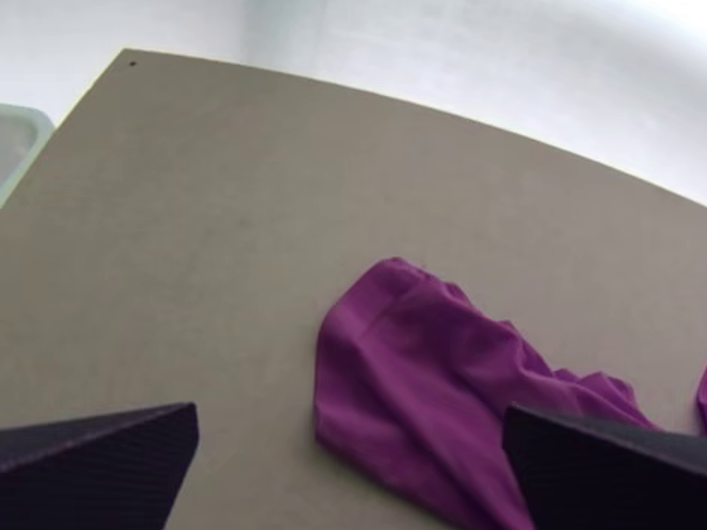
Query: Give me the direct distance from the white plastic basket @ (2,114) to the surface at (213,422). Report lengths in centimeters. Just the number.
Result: 35.7
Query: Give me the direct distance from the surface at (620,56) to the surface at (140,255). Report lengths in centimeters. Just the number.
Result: 51.0
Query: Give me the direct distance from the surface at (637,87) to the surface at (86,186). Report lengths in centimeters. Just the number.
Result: 56.2
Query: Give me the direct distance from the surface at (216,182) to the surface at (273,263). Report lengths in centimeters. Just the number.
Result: 8.4
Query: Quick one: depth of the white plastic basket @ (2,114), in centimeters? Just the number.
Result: 38.5
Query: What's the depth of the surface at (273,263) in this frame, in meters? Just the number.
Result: 0.336
